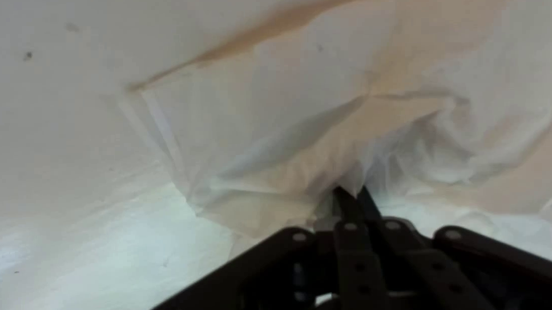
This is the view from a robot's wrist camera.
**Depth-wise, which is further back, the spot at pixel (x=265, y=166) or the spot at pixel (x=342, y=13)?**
It would be the spot at pixel (x=265, y=166).

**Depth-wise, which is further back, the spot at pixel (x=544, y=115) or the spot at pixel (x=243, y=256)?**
It would be the spot at pixel (x=544, y=115).

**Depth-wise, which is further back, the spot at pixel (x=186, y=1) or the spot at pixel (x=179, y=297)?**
It would be the spot at pixel (x=186, y=1).

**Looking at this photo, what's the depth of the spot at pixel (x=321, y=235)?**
130 millimeters from the camera.

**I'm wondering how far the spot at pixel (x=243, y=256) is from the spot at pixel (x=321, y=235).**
My estimate is 33 millimeters.

